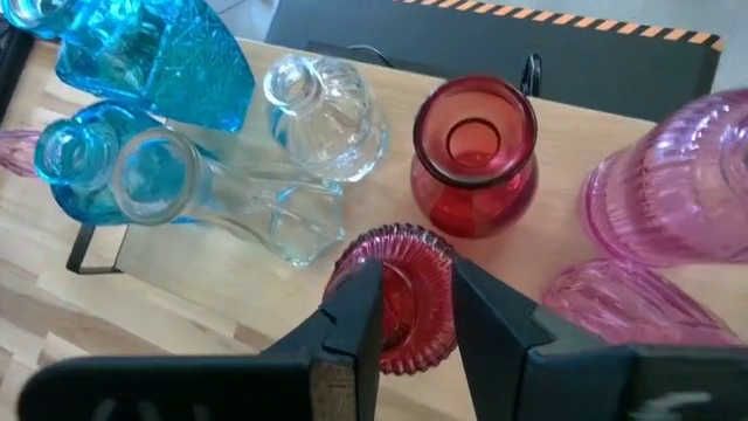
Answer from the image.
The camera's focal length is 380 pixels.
| the ribbed red vase at 397,297 left-right offset | 0.6 cm to the left |
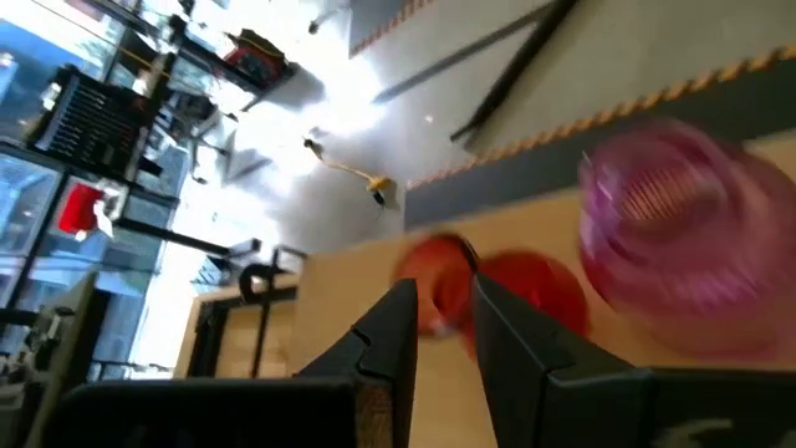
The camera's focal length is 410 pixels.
| the pink vase at 678,237 left-right offset | 6.4 cm to the right |
